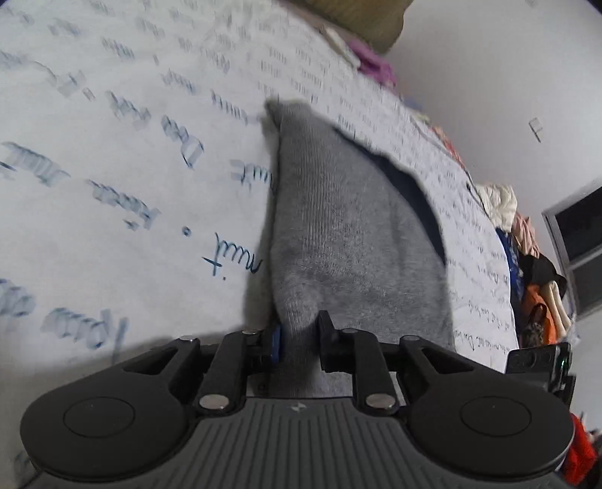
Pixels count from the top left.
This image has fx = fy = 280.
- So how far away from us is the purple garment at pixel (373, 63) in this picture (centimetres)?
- Around 82.7 cm.
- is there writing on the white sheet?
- yes, in blue
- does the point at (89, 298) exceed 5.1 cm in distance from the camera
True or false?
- True
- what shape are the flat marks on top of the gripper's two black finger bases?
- round, like circles
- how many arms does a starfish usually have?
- usually five
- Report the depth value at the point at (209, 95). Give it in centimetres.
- 19.6 cm.
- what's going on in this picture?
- a black gripper is holding the end of a folded grey cloth on a white sheet printed with blue writing, with more clothes piled in the background.
